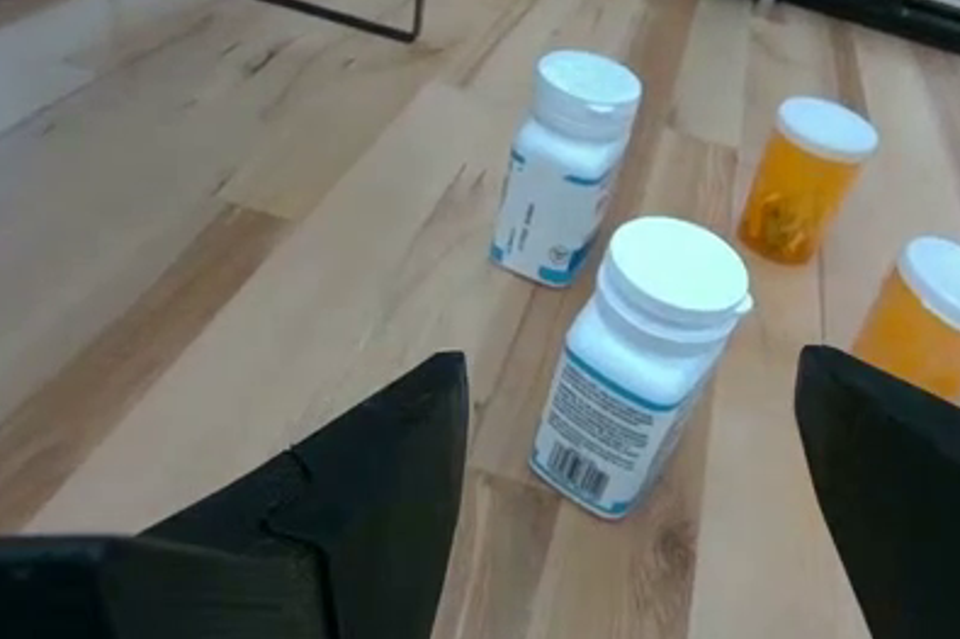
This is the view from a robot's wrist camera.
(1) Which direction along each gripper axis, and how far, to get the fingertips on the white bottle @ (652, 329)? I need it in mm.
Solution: Right 14 mm / down 34 mm / forward 88 mm
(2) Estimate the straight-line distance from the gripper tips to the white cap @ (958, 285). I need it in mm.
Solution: 192 mm
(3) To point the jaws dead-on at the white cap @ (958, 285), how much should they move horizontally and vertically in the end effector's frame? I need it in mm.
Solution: Right 121 mm / down 44 mm
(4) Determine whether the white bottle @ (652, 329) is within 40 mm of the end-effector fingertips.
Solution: Nope
